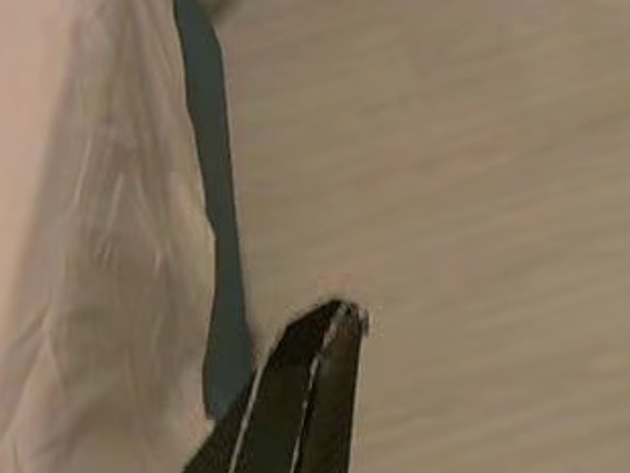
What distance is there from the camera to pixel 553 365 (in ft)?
2.980

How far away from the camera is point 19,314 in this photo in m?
0.580

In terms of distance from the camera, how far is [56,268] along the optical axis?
2.039 ft

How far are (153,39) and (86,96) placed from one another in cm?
21.0

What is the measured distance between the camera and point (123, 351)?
661 millimetres

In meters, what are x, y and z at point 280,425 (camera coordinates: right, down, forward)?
(-0.003, 0.018, 0.082)

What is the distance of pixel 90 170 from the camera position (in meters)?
0.713

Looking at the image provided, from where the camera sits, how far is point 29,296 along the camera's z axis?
0.593 metres

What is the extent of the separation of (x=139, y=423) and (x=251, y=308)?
1.374 feet

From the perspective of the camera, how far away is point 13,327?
57.2 centimetres

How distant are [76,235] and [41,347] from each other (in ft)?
0.353

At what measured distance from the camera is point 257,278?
3.600 feet

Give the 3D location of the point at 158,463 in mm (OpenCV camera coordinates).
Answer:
(-114, 168, 659)

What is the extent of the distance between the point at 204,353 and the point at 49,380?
270 mm

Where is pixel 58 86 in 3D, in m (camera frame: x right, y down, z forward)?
(-0.211, -0.125, 0.757)

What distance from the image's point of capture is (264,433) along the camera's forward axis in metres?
0.082

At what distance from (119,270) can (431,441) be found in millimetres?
395
